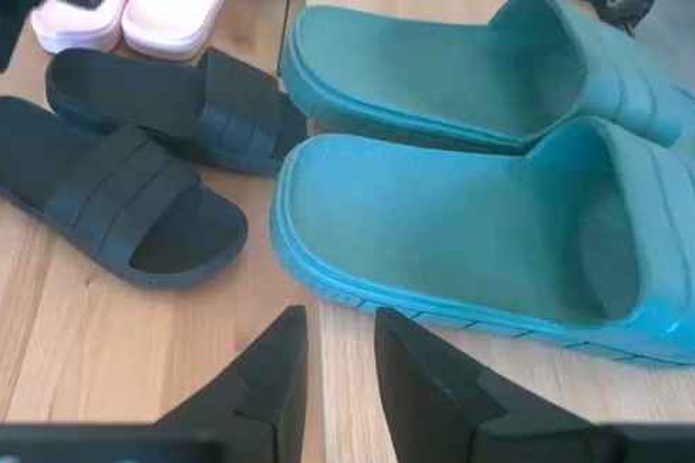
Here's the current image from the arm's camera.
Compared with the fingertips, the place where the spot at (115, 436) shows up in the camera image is lower.
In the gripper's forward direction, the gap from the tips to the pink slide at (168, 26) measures 0.407 metres.
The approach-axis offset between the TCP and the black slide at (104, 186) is 0.216 metres.
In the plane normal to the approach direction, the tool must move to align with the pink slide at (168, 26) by 0.146 metres left and 0.109 metres up.
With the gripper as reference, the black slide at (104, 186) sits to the left.
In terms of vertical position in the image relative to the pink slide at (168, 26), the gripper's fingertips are further down.
